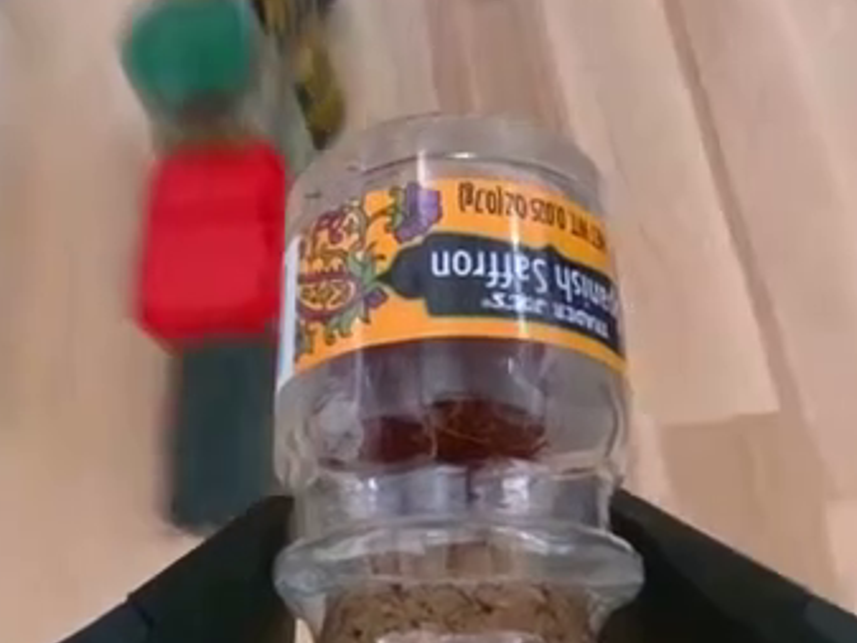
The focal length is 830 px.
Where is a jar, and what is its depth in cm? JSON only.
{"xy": [459, 570], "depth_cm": 7.5}
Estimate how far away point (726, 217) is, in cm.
32.3
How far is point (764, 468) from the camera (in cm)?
29.0
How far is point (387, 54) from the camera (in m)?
0.376
